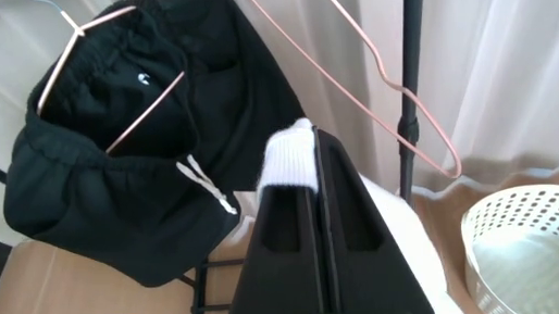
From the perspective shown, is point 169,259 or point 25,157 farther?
point 169,259

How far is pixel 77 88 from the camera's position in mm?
445

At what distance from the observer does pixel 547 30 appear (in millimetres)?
708

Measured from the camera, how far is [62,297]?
1518 millimetres

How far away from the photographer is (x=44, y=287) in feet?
5.149

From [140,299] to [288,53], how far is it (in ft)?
3.893

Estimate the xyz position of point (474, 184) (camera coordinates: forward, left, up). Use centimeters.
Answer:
(133.5, -73.9, -10.3)

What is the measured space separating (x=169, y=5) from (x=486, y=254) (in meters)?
1.225

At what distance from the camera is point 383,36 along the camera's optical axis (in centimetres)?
69.7

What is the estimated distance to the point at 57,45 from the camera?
0.693 m

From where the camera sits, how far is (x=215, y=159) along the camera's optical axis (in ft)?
2.037

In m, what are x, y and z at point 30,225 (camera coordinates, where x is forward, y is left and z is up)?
(0.432, 0.303, -0.084)

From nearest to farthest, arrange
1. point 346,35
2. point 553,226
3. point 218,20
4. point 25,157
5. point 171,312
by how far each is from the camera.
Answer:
point 25,157 < point 218,20 < point 346,35 < point 553,226 < point 171,312

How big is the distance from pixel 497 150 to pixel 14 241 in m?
2.064

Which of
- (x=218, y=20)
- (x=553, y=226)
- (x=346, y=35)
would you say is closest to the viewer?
(x=218, y=20)

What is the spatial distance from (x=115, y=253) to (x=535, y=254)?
1250 millimetres

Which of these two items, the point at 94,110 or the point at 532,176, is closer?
the point at 94,110

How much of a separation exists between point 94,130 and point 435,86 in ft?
2.474

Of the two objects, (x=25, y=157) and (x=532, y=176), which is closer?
(x=25, y=157)

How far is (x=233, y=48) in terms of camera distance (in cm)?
58.2

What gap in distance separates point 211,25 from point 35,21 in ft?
1.175

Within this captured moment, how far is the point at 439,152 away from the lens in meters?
1.122

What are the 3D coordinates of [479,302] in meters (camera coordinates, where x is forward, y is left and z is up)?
(1.055, -0.599, -0.437)
